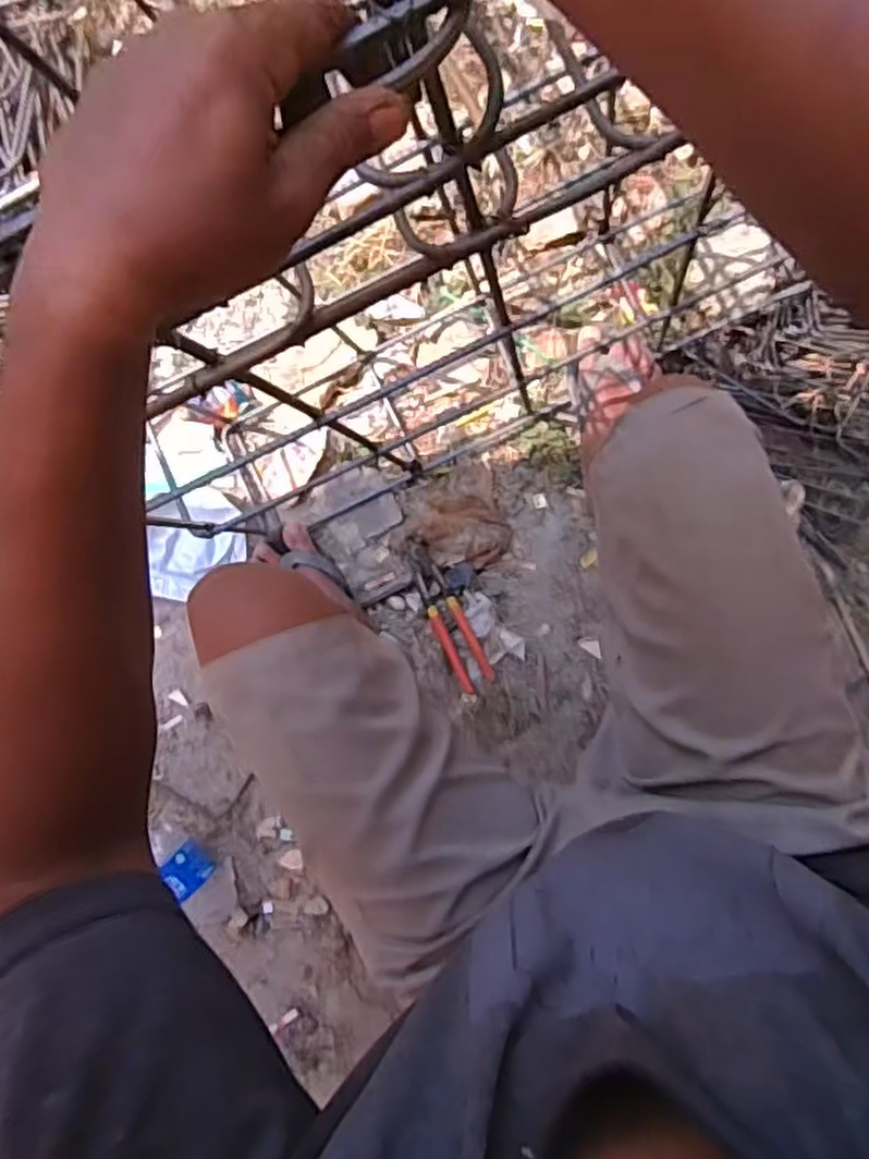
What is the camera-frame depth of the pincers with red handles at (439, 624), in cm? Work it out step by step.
Opposite edges: (412, 546), (476, 695)
Physical size across the view ≈ 21.6 cm
Apparent size = sqrt((476 - 412)^2 + (695 - 546)^2) = 162 px
Focal length ≈ 770 px
Distance from the camera = focal length * physical size / apparent size = 770 * 21.6 / 162 = 102.7 cm
